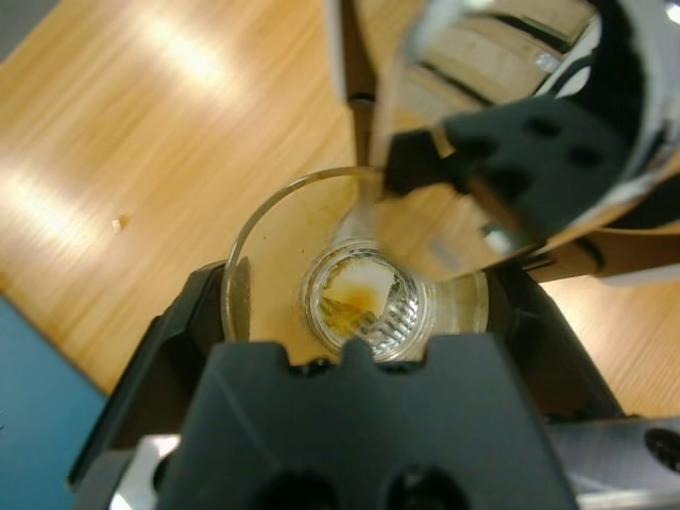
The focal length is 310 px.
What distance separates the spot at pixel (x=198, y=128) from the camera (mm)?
It's about 225 millimetres away.

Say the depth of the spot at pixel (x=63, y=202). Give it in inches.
It's about 8.7 inches away.

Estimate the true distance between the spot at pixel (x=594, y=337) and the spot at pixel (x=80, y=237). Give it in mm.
Roughly 344 millimetres.

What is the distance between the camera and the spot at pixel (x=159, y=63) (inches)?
9.2 inches.

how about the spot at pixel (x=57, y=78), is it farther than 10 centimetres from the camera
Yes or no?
yes

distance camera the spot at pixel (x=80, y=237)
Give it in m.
Estimated at 0.216 metres.

